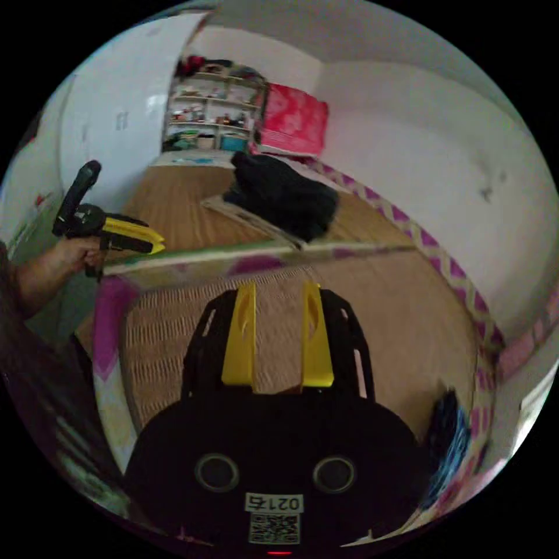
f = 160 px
(1) Of point (x=201, y=305) and point (x=324, y=172), is the latter farther from the camera?
Solution: Yes
(2) Of point (x=170, y=250) and point (x=279, y=346), is the latter farther from the camera?
Solution: No
(3) Of point (x=283, y=306) and point (x=377, y=183), is the latter farther from the camera?
Solution: Yes
(4) Tell me the distance between point (x=201, y=305) and point (x=170, y=250). Roughly is fine. Say it as you would aloud.
Solution: Nineteen centimetres
(5) Camera-to-point (x=418, y=346) range? Roughly is fine. Say it as you would aloud.
Solution: Forty-two centimetres
(6) Now find how far point (x=418, y=346) is from point (x=283, y=306). Roughly is fine. Say it as you would aloud.
Solution: Fifty centimetres
(7) Report the point-to-point distance between point (x=279, y=346) and point (x=377, y=183). Roughly is fine. Say it as you would aloud.
Solution: One hundred ninety-two centimetres
